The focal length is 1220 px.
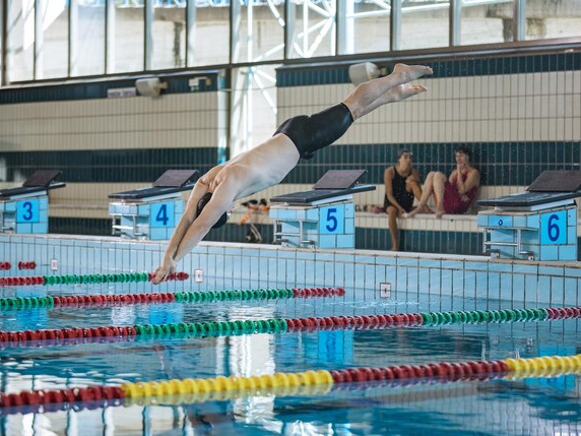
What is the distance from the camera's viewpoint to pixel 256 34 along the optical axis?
18.2 m

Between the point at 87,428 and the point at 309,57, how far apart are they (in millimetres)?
12176

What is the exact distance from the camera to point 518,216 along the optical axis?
12.1 meters

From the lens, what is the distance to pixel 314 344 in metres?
8.79

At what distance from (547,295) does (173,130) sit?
364 inches

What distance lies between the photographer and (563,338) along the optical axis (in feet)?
30.0

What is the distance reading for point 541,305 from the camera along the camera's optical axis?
37.7 ft

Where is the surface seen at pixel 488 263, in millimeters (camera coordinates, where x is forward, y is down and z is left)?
(12186, 457, -1974)

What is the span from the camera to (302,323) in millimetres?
9890

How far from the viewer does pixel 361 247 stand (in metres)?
16.2

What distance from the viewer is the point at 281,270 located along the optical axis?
562 inches

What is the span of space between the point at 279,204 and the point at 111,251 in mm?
2894

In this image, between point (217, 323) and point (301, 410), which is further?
point (217, 323)

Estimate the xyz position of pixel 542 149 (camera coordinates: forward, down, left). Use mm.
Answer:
(14633, -817, -3029)

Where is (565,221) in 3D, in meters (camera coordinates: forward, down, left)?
(12.21, 0.03, -2.75)

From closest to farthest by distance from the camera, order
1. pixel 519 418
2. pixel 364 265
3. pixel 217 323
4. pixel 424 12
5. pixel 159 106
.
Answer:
1. pixel 519 418
2. pixel 217 323
3. pixel 364 265
4. pixel 424 12
5. pixel 159 106

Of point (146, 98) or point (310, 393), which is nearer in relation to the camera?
point (310, 393)

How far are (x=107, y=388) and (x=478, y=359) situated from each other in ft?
8.84

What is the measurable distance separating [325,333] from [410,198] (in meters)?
6.25

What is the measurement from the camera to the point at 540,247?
12058mm

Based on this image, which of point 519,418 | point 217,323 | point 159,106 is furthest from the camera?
point 159,106

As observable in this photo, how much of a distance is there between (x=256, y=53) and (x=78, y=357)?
1073cm

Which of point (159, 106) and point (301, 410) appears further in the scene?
point (159, 106)
